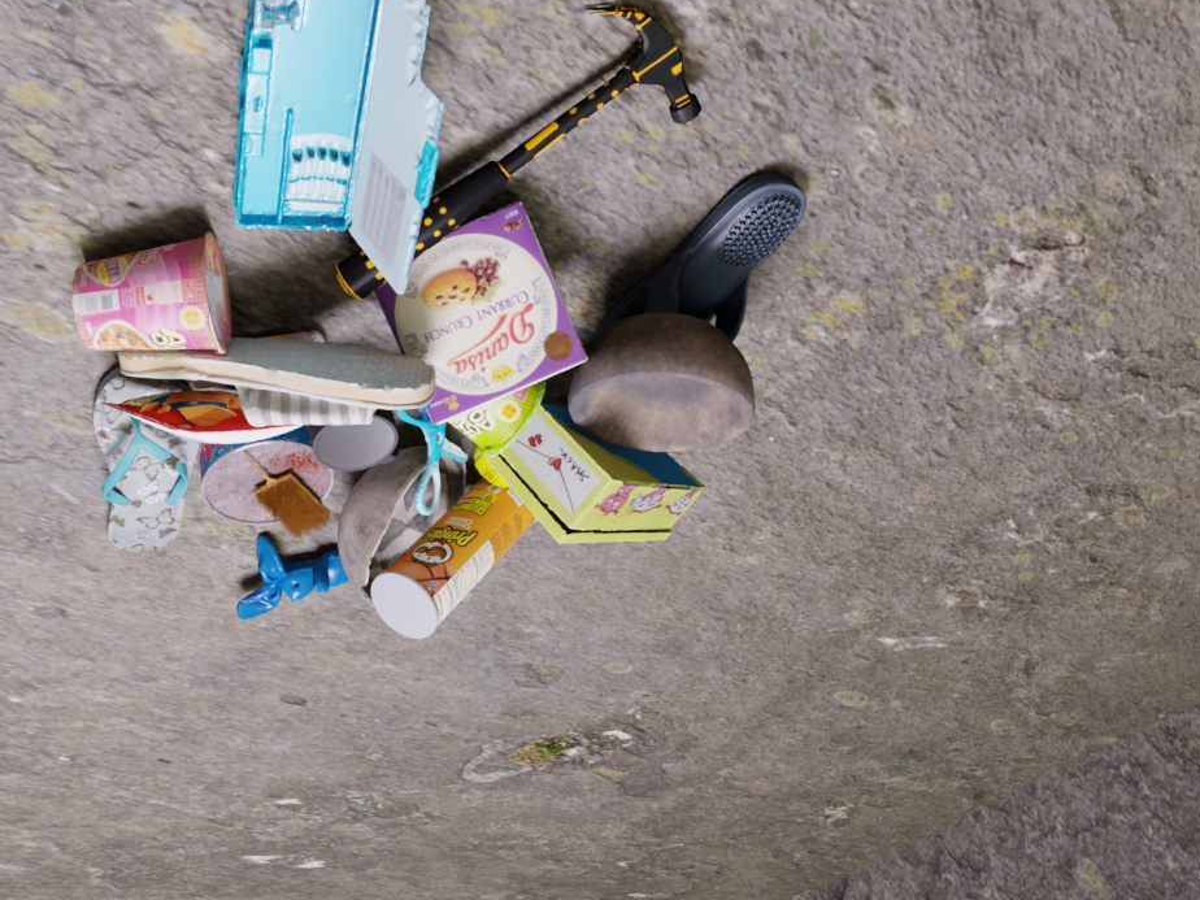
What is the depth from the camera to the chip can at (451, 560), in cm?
120.6
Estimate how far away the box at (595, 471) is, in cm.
117.0
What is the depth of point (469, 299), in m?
0.992
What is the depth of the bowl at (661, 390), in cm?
105.9
